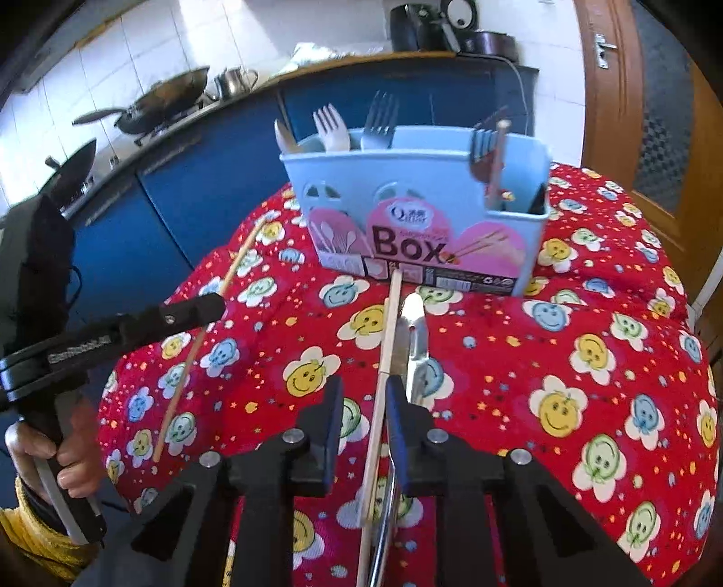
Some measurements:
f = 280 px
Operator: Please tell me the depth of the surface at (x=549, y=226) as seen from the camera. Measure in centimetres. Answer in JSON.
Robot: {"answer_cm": 22.4}
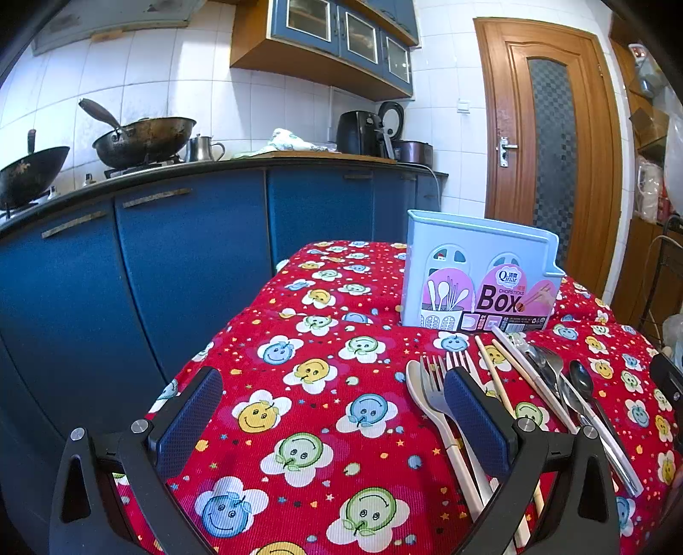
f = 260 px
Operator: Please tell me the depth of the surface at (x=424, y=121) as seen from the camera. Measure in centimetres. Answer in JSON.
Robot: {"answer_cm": 135.8}
